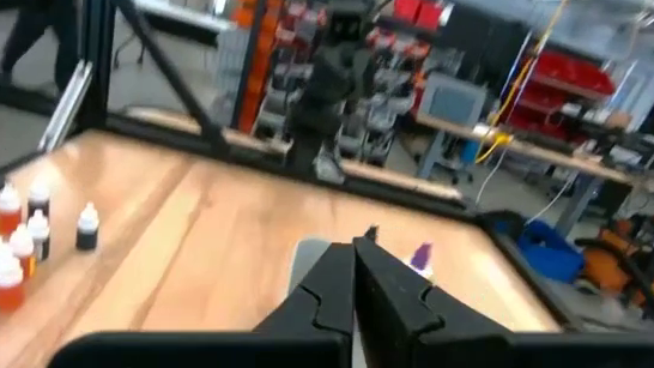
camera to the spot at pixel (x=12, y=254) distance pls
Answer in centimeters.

Its depth is about 30.7 centimeters.

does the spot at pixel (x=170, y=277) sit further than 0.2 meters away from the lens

Yes.

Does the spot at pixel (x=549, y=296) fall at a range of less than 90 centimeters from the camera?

Yes.

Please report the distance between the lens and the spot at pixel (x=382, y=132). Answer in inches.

89.4 inches.

